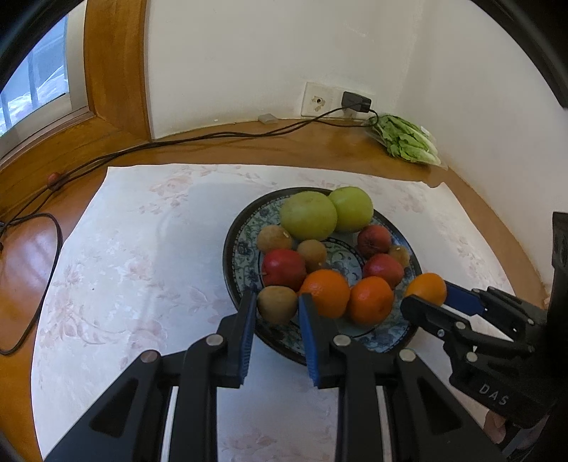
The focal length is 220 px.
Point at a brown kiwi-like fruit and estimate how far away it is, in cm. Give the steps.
Pixel: (273, 236)
Edges: (256, 241), (290, 235)
Size in pixels = √((290 - 256)² + (241 - 235)²) = 35 px
Physical size ≈ 2.5 cm
Depth = focal length · physical size / size in pixels = 220 · 2.5 / 35 = 15.7 cm
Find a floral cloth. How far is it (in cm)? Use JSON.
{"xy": [137, 283], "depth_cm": 14.3}
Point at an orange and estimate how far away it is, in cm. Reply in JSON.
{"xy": [328, 288], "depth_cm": 12.6}
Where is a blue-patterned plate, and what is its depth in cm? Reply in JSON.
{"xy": [241, 255], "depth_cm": 16.2}
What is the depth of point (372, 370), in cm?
5.9
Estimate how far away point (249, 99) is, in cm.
36.0
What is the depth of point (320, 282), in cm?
12.8
